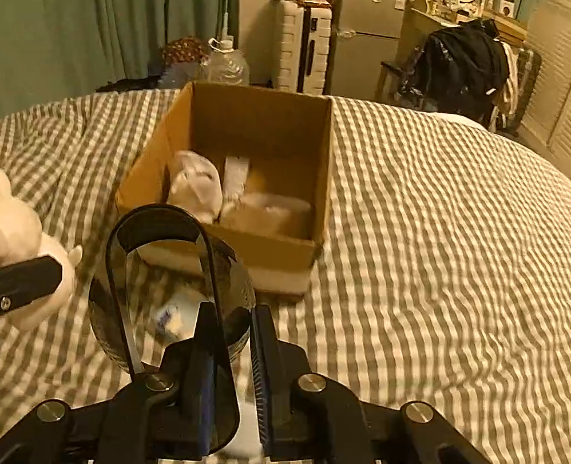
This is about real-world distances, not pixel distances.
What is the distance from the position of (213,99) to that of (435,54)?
1.22 m

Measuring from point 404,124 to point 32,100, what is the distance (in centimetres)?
141.8

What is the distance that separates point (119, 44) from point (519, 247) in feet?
7.92

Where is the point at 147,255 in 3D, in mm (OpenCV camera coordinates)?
(-141, 25, 342)

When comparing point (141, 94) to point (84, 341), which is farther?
point (141, 94)

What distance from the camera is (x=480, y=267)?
0.42 meters

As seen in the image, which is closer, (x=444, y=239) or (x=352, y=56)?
(x=444, y=239)

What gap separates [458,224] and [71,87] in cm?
188.5

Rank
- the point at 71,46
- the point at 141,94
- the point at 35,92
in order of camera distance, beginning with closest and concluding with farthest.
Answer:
the point at 141,94
the point at 35,92
the point at 71,46

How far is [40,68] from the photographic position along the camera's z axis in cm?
113.6

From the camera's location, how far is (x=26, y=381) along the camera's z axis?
254mm

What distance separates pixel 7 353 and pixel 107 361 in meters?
0.12

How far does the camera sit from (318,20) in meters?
1.65

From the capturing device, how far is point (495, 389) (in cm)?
29.5

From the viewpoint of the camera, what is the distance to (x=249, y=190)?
1.458ft

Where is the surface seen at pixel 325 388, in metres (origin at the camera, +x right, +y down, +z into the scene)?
(0.010, 0.035, 0.073)

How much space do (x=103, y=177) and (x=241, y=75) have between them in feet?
4.74

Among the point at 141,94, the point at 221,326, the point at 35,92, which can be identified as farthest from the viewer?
the point at 35,92

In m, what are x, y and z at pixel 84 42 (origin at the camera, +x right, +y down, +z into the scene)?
(-1.144, -1.129, 1.604)

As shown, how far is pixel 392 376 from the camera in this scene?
0.992ft

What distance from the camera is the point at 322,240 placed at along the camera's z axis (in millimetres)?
285

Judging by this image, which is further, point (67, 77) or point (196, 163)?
point (67, 77)

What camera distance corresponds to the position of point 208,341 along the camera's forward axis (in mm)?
90
